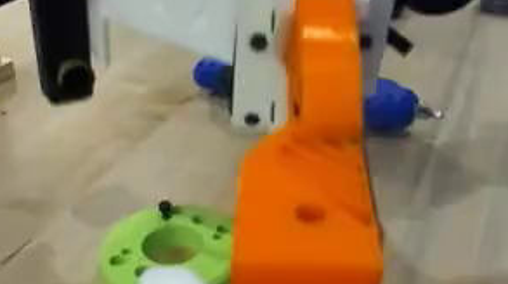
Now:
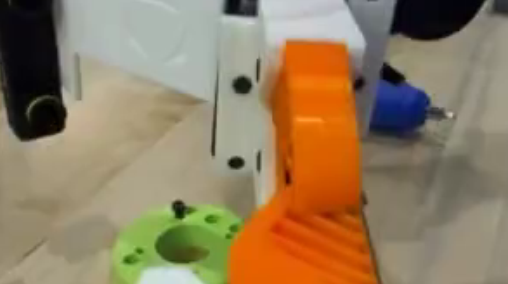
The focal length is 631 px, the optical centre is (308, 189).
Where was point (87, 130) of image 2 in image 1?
[74, 130]
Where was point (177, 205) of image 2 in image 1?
[164, 205]
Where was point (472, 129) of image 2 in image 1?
[460, 127]
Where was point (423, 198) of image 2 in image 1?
[412, 197]
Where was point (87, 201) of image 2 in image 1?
[73, 201]
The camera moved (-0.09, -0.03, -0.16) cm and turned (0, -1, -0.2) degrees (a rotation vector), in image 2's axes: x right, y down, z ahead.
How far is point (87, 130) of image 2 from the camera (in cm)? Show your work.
Match in image 1: (74, 130)
Lens distortion: small
With the camera's turn undone = (74, 130) rotated by (0, 1, 0.2) degrees = (87, 130)
Shift in x = 87 - 87 = 0 px, too small to triangulate
Depth by eye ≈ 54.0 cm
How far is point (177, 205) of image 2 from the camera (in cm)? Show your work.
Match in image 1: (164, 205)
Lens distortion: small
With the camera's turn undone = (164, 205) rotated by (0, 1, 0.2) degrees = (175, 204)
Shift in x = 175 - 177 = -2 px, too small to triangulate
Depth by eye ≈ 41.7 cm
